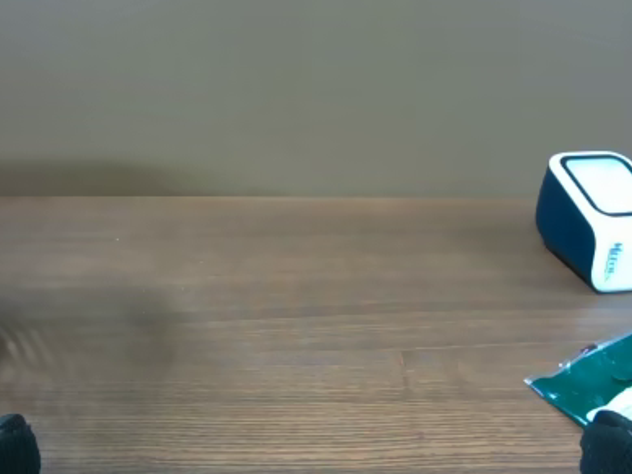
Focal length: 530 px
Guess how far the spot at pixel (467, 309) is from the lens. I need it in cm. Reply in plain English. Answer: The spot at pixel (467, 309) lies at roughly 43.1 centimeters from the camera.
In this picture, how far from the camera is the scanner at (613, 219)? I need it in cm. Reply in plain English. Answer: From the lens, the scanner at (613, 219) is about 44.3 centimeters away.
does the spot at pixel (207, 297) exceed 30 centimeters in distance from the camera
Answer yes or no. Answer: Yes
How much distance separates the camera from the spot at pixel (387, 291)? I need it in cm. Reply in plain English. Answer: The camera sees the spot at pixel (387, 291) at a depth of 45.3 centimeters.
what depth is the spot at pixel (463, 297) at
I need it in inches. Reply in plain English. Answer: In camera coordinates, the spot at pixel (463, 297) has a depth of 17.5 inches.
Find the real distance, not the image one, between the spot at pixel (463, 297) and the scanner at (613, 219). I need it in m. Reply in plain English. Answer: The 3D distance between the spot at pixel (463, 297) and the scanner at (613, 219) comes to 0.142 meters.
